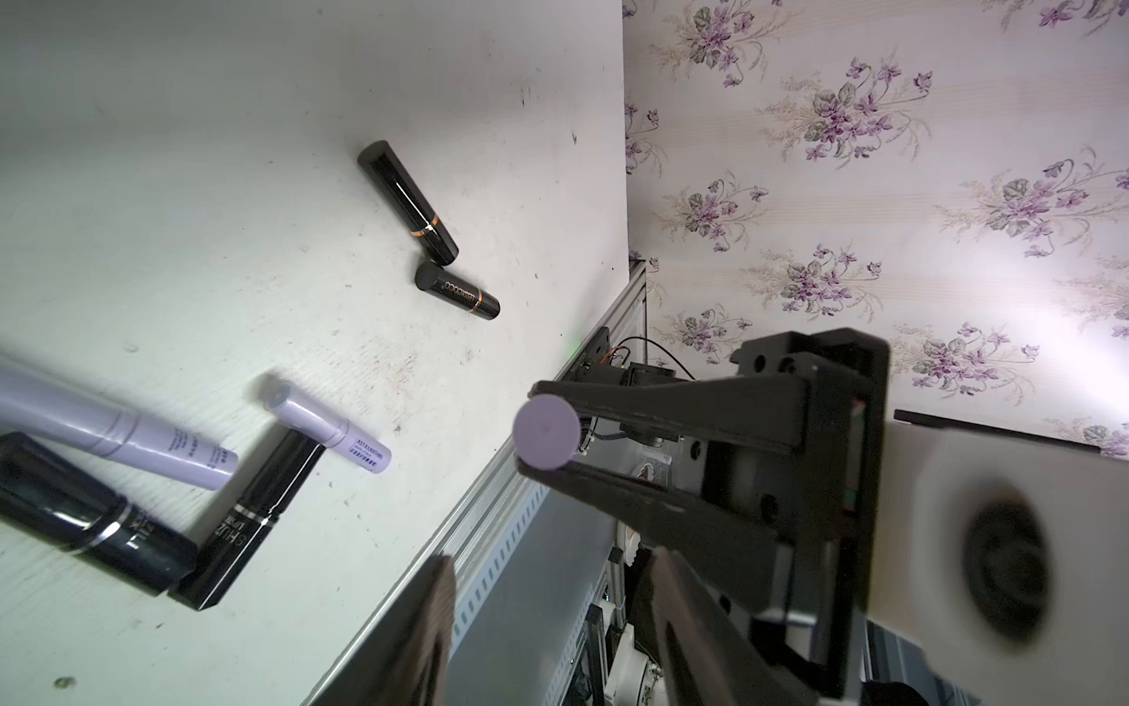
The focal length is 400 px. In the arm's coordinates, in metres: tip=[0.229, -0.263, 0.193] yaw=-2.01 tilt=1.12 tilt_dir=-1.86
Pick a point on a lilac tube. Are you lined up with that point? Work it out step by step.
Lilac tube: at (545, 430)
Going straight down, the gripper lands at: (184, 409)
Offset right in the picture ≈ 0.010 m
Offset up in the picture ≈ 0.029 m, after correcting for the viewing angle (in raw pixels, the point is below the landing spot)
Picture right, in the arm's axes = (cos(yaw), sin(yaw)) = (cos(-2.01), sin(-2.01)) = (-0.425, -0.905)
Picture up, in the arm's axes = (-sin(yaw), cos(yaw)) = (0.905, -0.425)
Move = offset right × picture right + offset up × picture up = 0.010 × (-0.425, -0.905) + 0.029 × (0.905, -0.425) = (0.022, -0.021) m
New position = tip + move = (0.229, -0.263) + (0.022, -0.021) = (0.251, -0.284) m
Distance to move = √(0.022² + (-0.021)²) = 0.030 m
Lined up (within 0.02 m)? 0.030 ≥ 0.02, so no
